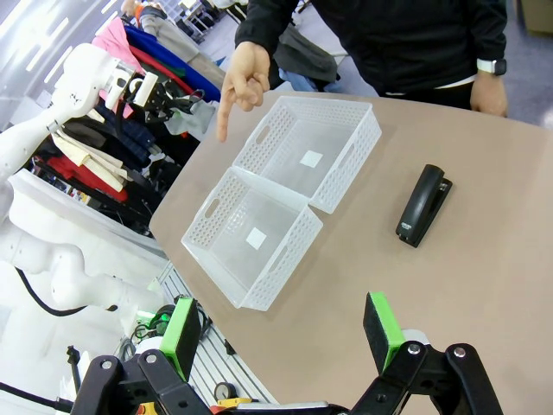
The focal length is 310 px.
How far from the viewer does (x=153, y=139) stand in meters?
1.922

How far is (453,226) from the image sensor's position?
40.8 cm

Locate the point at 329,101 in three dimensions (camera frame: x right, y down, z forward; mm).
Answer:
(108, -228, 609)

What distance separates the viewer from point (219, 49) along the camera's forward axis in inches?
163.21

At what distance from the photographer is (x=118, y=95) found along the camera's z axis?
617mm

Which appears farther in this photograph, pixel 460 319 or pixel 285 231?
pixel 285 231

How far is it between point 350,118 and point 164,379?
0.604m

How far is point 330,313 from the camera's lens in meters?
0.474

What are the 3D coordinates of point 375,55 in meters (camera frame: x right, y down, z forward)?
(0.221, -0.353, 0.620)

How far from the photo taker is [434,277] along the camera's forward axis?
1.298 ft

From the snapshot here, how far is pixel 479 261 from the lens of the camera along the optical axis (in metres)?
0.361

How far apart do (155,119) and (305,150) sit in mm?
387

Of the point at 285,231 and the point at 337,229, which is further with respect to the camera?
the point at 285,231

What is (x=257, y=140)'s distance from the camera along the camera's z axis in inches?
29.31

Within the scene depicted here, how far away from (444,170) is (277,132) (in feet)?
1.387

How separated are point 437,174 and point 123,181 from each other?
1.994m

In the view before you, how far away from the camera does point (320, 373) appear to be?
43.2 cm

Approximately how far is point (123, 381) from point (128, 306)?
977mm

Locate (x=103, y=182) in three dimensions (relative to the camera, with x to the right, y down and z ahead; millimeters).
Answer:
(-1218, -213, 1970)

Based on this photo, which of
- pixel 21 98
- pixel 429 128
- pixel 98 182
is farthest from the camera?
pixel 21 98

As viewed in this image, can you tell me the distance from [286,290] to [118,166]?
1752 mm

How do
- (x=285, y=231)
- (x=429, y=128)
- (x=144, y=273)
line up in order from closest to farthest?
(x=429, y=128) → (x=285, y=231) → (x=144, y=273)

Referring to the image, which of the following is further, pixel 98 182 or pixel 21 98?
pixel 21 98
